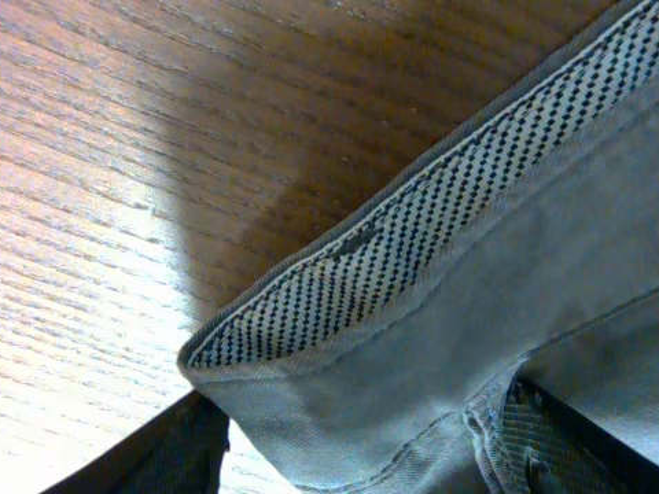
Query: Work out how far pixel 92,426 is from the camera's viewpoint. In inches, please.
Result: roughly 4.3 in
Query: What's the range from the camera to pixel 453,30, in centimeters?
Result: roughly 6.7 cm
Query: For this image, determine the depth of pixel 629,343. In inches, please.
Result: roughly 3.3 in
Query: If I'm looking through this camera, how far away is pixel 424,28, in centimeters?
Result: roughly 6.7 cm
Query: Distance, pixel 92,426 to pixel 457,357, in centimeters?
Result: roughly 8.7 cm
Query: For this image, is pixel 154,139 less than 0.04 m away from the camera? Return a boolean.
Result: false
